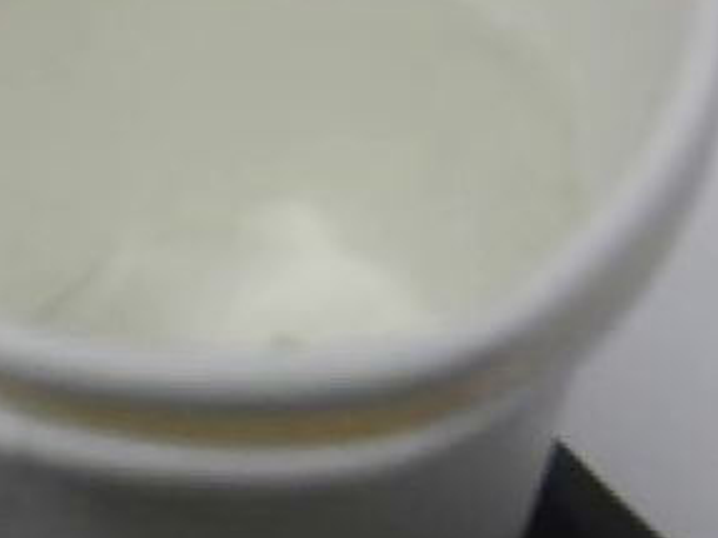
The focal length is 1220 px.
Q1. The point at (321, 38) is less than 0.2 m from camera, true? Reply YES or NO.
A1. YES

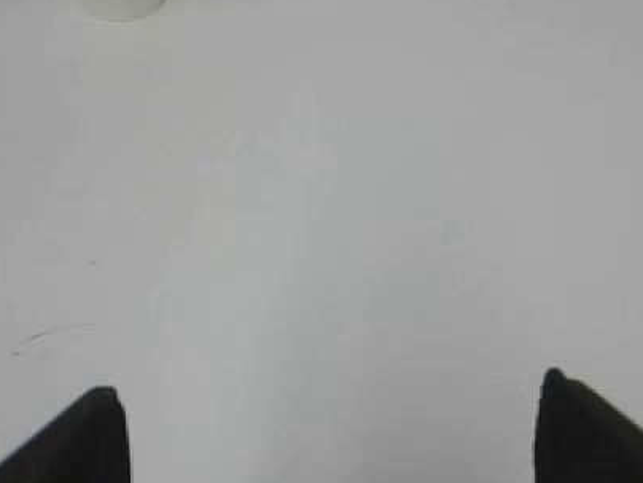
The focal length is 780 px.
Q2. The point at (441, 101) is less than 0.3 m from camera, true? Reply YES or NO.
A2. NO

